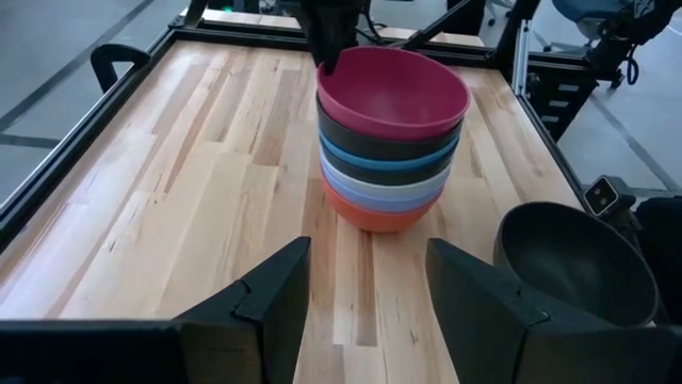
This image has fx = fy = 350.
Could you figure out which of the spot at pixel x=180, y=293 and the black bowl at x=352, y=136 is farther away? spot at pixel x=180, y=293
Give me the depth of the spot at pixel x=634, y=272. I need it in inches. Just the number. 13.7
